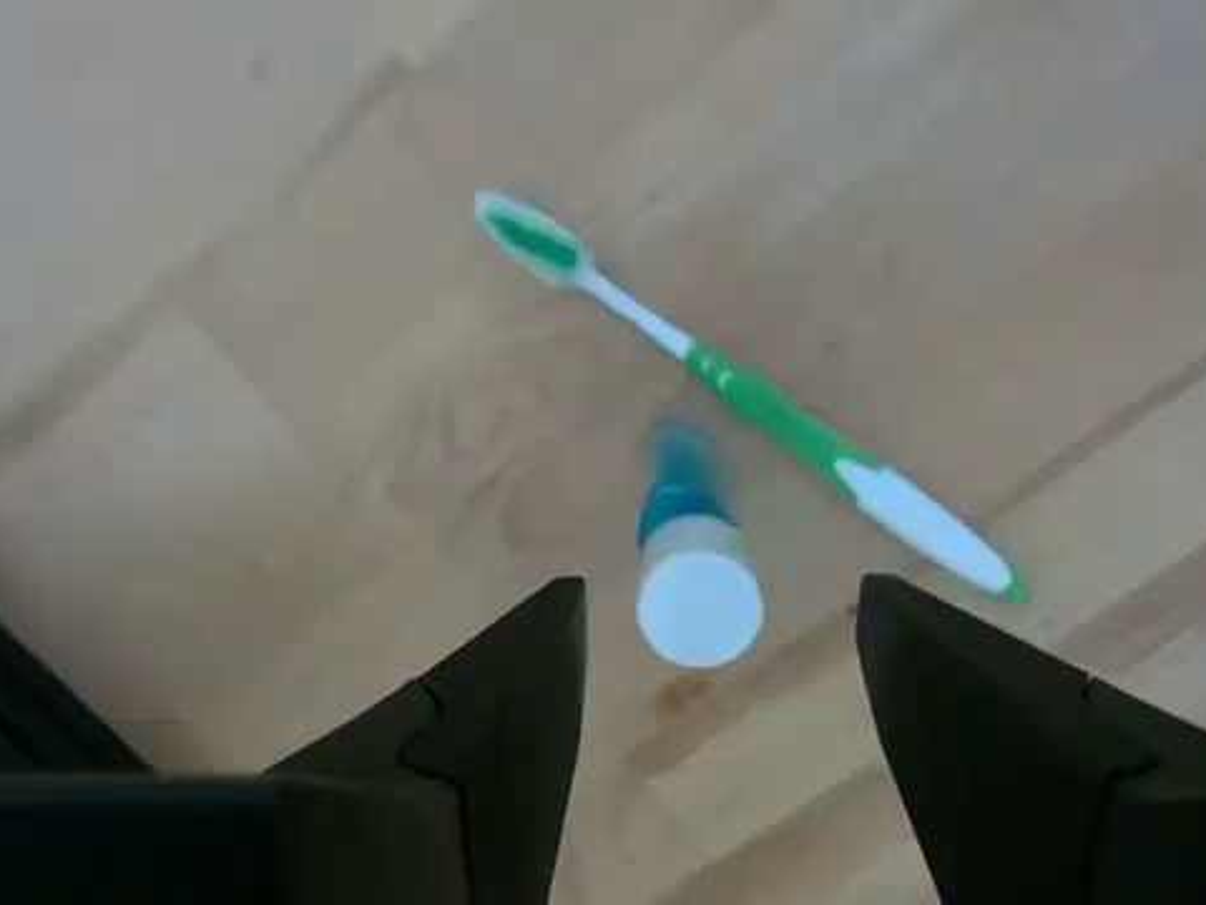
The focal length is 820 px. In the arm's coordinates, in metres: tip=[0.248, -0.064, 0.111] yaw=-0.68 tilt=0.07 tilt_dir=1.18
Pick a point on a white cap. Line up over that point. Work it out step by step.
White cap: pixel (699, 604)
Going straight down, the gripper lands at: (690, 414)
Gap right in the image ≈ -0.001 m
Gap up in the image ≈ -0.014 m
Image right, in the arm's axes = (cos(yaw), sin(yaw)) = (cos(-0.68), sin(-0.68)) = (0.778, -0.629)
Image up, in the arm's axes = (-sin(yaw), cos(yaw)) = (0.629, 0.778)
Move = gap right × image right + gap up × image up = -0.001 × (0.778, -0.629) + (-0.014) × (0.629, 0.778) = (-0.010, -0.010) m
New position = tip + move = (0.248, -0.064) + (-0.010, -0.010) = (0.238, -0.074) m
Length of the move = √((-0.010)² + (-0.010)²) = 0.014 m
Lined up before moving (within 0.02 m)? 0.014 < 0.02, so yes
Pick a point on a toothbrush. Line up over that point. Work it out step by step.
Toothbrush: pixel (531, 237)
Going straight down, the gripper lands at: (690, 414)
Gap right in the image ≈ -0.039 m
Gap up in the image ≈ 0.047 m
Image right, in the arm's axes = (cos(yaw), sin(yaw)) = (cos(-0.68), sin(-0.68)) = (0.778, -0.629)
Image up, in the arm's axes = (-sin(yaw), cos(yaw)) = (0.629, 0.778)
Move = gap right × image right + gap up × image up = -0.039 × (0.778, -0.629) + 0.047 × (0.629, 0.778) = (-0.001, 0.061) m
New position = tip + move = (0.248, -0.064) + (-0.001, 0.061) = (0.247, -0.003) m
Length of the move = √((-0.001)² + 0.061²) = 0.061 m
Lined up before moving (within 0.02 m)? 0.061 ≥ 0.02, so no
